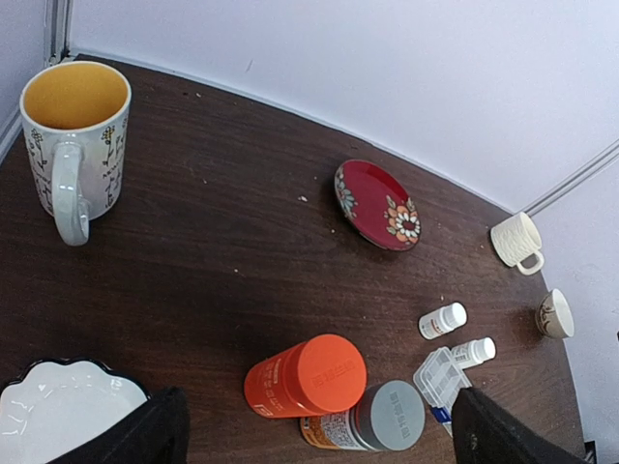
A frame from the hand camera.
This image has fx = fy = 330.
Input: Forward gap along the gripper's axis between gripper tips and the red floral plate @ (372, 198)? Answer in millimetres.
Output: Approx. 396 mm.
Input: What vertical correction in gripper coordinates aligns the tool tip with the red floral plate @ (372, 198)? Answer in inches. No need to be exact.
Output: Down: 2 in.
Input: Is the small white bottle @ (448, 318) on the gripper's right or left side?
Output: Right.
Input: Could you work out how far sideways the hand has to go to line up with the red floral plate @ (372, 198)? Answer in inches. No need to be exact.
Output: Right: 3 in.
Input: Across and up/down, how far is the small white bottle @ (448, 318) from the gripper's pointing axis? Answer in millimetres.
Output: Right: 155 mm and down: 150 mm.
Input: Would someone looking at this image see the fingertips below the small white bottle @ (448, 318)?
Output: Yes.
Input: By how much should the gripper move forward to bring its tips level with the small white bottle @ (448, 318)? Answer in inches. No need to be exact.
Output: Approx. 9 in.
